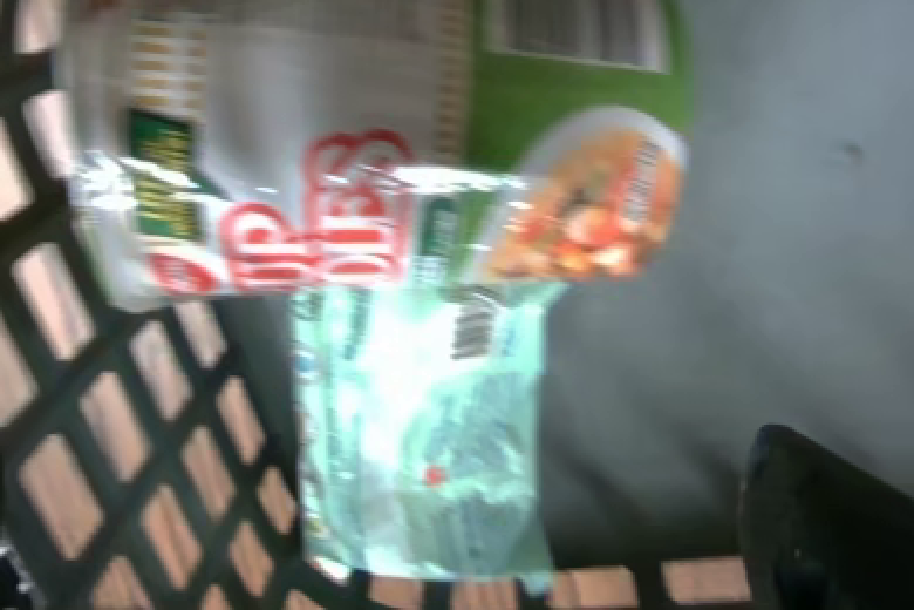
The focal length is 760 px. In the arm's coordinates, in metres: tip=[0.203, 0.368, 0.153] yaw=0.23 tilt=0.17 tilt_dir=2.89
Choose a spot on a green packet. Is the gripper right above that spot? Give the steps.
Green packet: at (415, 357)
Spot straight below the gripper: (400, 263)
Offset right in the picture ≈ 0.001 m
Offset up in the picture ≈ -0.047 m
Picture right, in the arm's axes = (cos(yaw), sin(yaw)) = (cos(0.23), sin(0.23)) = (0.974, 0.228)
Picture up, in the arm's axes = (-sin(yaw), cos(yaw)) = (-0.228, 0.974)
Move = offset right × picture right + offset up × picture up = 0.001 × (0.974, 0.228) + (-0.047) × (-0.228, 0.974) = (0.012, -0.046) m
Goal = tip + move = (0.203, 0.368) + (0.012, -0.046) = (0.215, 0.322) m
Distance to move = √(0.012² + (-0.046)²) = 0.048 m
Lined up (within 0.02 m)? 0.048 ≥ 0.02, so no
